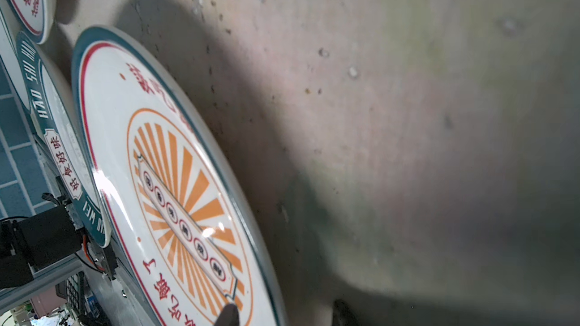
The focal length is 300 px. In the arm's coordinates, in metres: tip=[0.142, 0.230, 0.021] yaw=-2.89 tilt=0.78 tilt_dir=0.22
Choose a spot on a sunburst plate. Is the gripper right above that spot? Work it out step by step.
Sunburst plate: pixel (187, 199)
Where the gripper would land: (303, 288)
Error right in the image ≈ -0.062 m
Error up in the image ≈ 0.006 m
Image right, in the arm's axes = (cos(yaw), sin(yaw)) = (cos(-2.89), sin(-2.89)) = (-0.969, -0.249)
Image up, in the arm's axes = (-sin(yaw), cos(yaw)) = (0.249, -0.969)
Move = error right × image right + error up × image up = -0.062 × (-0.969, -0.249) + 0.006 × (0.249, -0.969) = (0.062, 0.010) m
Goal = tip + move = (0.142, 0.230) + (0.062, 0.010) = (0.204, 0.240) m
Length of the move = √(0.062² + 0.010²) = 0.063 m
Lined up (within 0.02 m)? 0.063 ≥ 0.02, so no
